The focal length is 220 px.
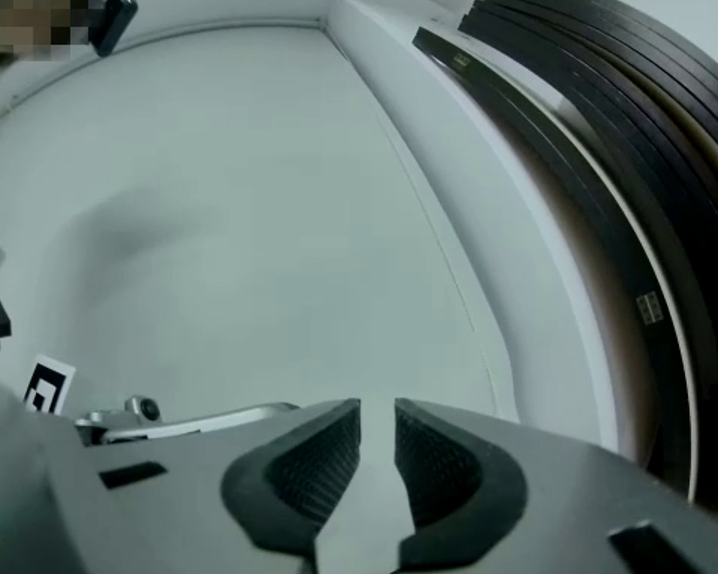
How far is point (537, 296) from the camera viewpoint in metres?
0.37

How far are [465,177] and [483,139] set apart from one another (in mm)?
93

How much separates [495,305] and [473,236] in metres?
0.17

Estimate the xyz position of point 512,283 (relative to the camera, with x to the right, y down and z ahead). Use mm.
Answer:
(321, -9, 416)

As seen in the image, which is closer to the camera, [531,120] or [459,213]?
[531,120]

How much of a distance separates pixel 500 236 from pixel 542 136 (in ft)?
0.74

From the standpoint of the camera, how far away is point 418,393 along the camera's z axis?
1.169 feet

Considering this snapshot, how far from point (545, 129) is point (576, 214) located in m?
0.18

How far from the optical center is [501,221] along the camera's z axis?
0.41m

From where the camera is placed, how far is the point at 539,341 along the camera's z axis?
0.38 metres

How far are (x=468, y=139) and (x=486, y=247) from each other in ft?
0.81

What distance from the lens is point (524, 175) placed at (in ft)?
1.19

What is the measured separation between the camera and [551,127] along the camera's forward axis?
0.960ft

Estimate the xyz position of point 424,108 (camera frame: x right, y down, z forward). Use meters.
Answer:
(0.164, -0.474, 0.494)

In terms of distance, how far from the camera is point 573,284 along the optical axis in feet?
1.03

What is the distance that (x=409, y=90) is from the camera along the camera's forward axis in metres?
0.52

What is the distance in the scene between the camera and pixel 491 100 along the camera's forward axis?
37.7 centimetres

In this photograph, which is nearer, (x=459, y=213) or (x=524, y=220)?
(x=524, y=220)

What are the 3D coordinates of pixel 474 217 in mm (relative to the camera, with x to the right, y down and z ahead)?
(261, -160, 465)

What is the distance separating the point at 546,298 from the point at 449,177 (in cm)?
35.4
